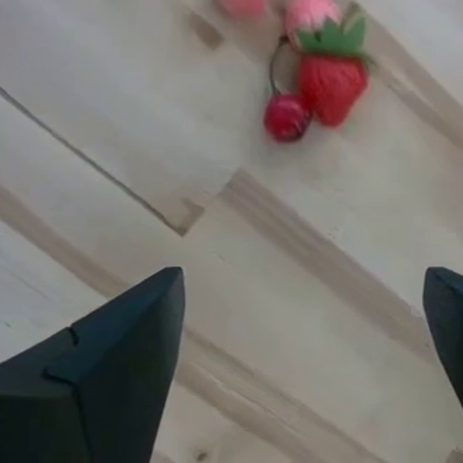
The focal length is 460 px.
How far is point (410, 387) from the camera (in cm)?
23.6
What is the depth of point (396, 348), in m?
0.23
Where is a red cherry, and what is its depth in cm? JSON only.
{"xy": [286, 114], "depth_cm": 20.8}
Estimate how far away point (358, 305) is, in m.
0.23
